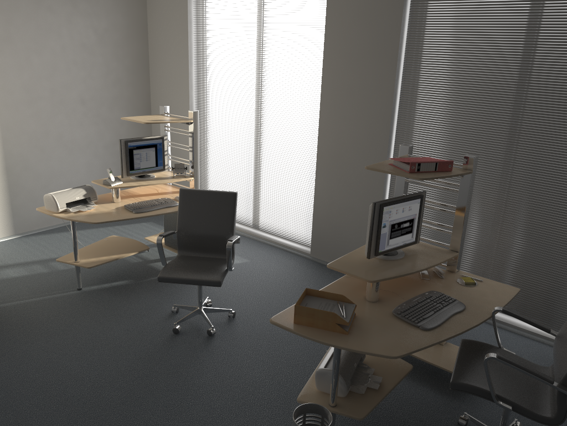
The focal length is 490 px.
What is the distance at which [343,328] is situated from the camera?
266 centimetres

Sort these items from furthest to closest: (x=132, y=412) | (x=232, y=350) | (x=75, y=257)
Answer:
(x=75, y=257), (x=232, y=350), (x=132, y=412)

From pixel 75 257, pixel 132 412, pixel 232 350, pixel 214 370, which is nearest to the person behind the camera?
pixel 132 412

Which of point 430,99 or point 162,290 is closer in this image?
point 430,99

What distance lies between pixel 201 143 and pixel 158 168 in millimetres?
1372

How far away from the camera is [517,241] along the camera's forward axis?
13.3 ft

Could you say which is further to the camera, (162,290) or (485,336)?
(162,290)

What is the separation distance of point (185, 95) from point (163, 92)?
18.0 inches

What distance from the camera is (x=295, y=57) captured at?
5.22 m

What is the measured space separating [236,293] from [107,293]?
3.84ft

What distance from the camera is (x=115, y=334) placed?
12.7 ft

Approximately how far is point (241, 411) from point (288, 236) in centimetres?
277

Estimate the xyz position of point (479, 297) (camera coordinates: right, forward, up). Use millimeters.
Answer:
(1253, 3134, -539)

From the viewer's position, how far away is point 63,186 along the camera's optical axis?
598 cm

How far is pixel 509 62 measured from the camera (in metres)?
3.81

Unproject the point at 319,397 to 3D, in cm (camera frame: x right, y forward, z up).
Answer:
(21, 284, -106)

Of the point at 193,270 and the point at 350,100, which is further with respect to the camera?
the point at 350,100

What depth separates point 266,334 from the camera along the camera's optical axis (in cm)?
396

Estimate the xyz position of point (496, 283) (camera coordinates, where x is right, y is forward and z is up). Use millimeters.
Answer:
(1448, 3340, -480)

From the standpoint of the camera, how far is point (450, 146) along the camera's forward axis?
13.9 feet

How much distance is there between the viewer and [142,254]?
5.36m

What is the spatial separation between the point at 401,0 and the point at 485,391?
3179 millimetres

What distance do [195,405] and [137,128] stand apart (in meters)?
4.42
